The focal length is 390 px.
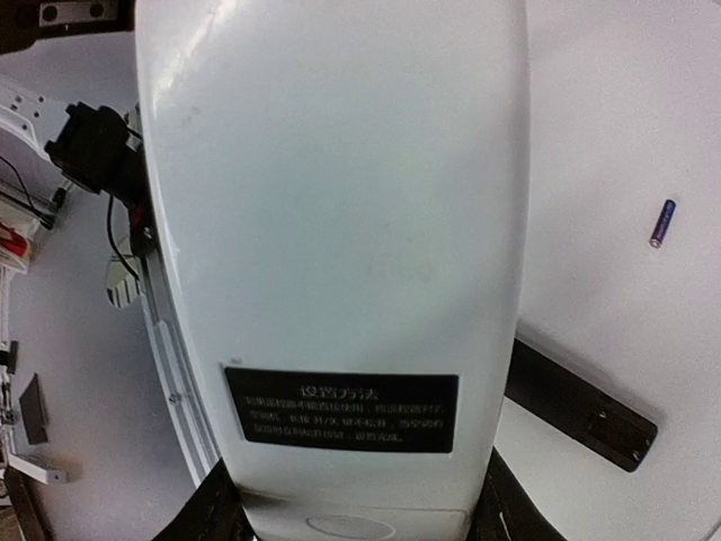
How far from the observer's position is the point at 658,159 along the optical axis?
254 millimetres

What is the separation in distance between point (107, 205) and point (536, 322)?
0.57 metres

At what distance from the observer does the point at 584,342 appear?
242mm

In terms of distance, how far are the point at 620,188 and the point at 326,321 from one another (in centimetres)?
31.6

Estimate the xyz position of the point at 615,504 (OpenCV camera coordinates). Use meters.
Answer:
(0.186, 0.164, 0.195)

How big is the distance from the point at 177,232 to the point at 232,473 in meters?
0.05

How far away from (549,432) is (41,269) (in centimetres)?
76.3

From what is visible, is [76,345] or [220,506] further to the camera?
[76,345]

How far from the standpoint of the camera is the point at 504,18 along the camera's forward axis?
3.7 cm

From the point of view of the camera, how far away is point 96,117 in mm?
328

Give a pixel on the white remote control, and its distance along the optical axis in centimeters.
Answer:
[338, 203], 4.7 centimeters

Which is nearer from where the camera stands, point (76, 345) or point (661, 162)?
point (661, 162)

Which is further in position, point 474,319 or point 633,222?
point 633,222

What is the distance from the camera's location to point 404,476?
6.1 centimetres

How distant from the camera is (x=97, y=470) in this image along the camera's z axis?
353 mm

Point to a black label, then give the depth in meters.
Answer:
(338, 409), 0.057 meters

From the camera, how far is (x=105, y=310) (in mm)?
423

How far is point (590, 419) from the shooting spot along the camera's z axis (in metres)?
0.21

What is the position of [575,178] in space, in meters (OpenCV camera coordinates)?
(0.185, -0.077, 0.280)
